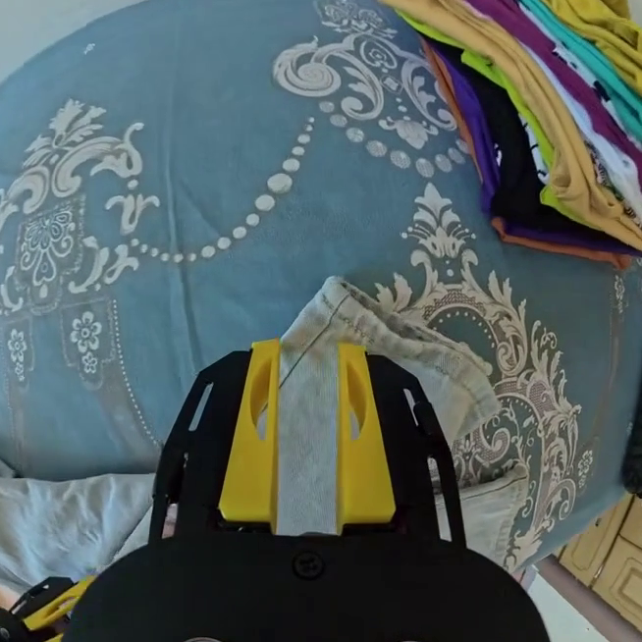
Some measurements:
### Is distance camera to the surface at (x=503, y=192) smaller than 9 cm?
nope

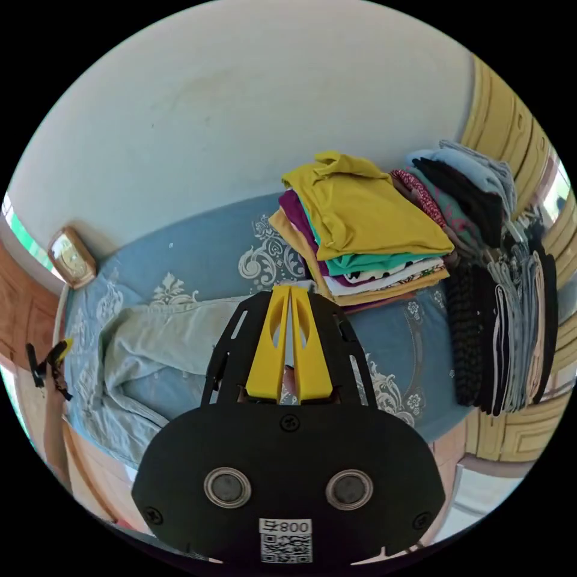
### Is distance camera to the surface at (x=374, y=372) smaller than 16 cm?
nope

